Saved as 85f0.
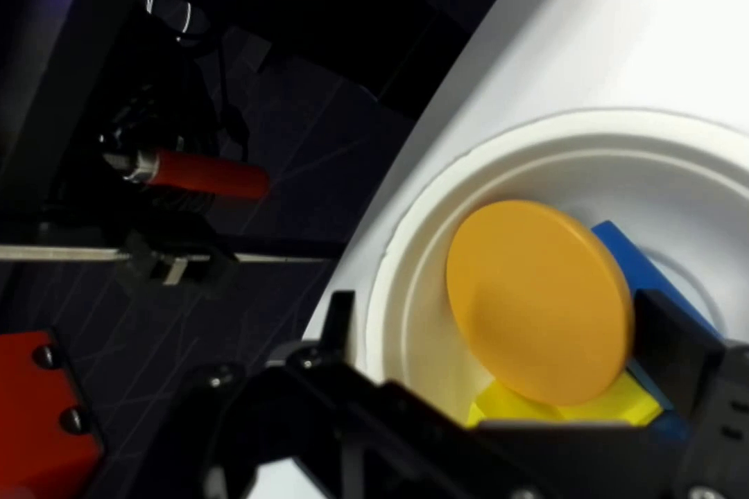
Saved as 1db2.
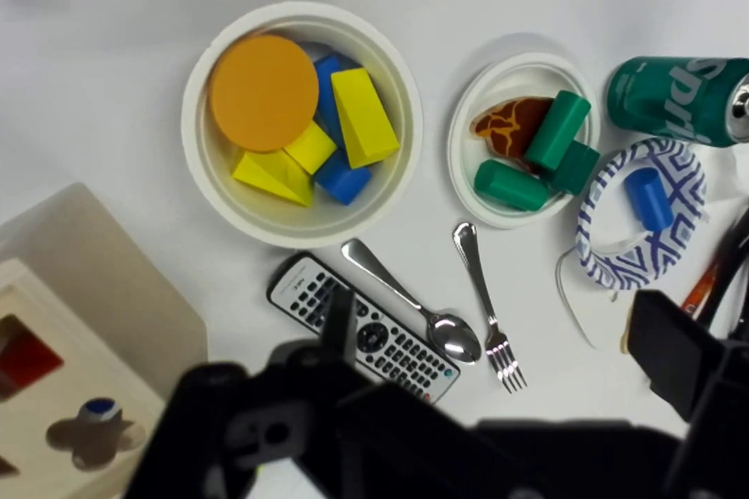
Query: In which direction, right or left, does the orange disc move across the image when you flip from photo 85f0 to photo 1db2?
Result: left
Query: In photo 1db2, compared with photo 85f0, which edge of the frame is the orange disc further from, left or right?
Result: right
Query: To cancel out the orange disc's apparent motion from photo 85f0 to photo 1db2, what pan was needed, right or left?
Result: left
